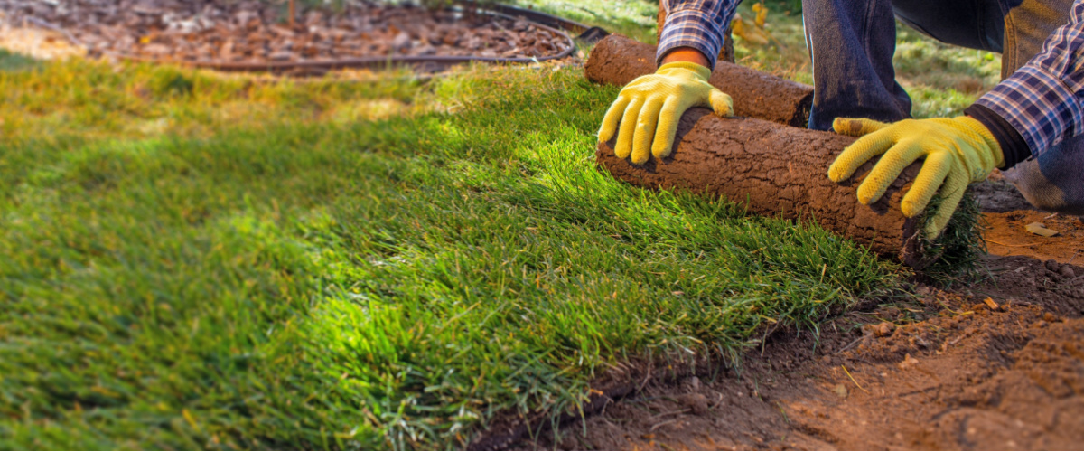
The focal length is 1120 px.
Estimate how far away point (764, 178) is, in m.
1.34
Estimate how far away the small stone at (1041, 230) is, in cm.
146.8
